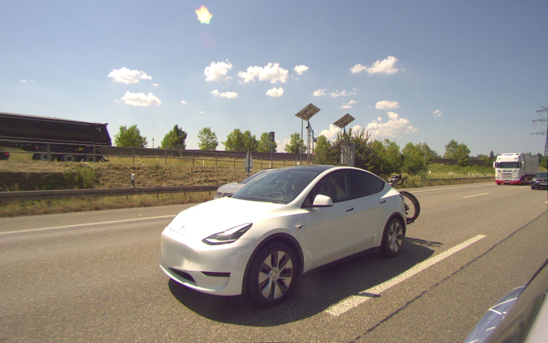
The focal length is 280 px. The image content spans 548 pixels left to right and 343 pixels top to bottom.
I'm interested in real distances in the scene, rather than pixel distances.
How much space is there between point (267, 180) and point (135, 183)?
12177 millimetres

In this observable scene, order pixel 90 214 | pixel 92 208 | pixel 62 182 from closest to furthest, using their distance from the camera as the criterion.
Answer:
pixel 90 214 < pixel 92 208 < pixel 62 182

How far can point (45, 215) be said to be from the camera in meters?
9.51

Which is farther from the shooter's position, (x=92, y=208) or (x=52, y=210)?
(x=92, y=208)

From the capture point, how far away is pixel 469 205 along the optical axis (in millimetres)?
12106

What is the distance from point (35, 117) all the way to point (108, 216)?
14.8 meters

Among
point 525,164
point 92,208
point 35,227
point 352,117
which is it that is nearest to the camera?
point 35,227

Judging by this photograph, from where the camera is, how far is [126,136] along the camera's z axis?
153 ft

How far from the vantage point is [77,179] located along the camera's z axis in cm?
1305

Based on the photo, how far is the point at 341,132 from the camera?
3178 centimetres

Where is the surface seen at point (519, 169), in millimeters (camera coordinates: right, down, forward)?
(29548, 102, 33623)

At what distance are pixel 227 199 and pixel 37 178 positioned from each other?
1210cm

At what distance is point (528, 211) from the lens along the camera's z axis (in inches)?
421

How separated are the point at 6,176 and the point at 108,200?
4415 millimetres

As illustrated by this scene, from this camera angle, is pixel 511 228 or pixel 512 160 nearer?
pixel 511 228

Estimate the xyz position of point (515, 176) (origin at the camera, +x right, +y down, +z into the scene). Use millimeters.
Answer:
(29333, 996, 33829)

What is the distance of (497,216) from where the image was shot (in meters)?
9.49

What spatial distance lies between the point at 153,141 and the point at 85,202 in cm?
4234

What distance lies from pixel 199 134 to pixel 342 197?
7595 cm

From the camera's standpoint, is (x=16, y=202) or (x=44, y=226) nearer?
(x=44, y=226)

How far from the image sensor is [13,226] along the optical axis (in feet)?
24.7

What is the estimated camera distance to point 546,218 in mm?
9093

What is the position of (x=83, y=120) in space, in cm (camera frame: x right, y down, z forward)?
(-1375, -335, 2081)
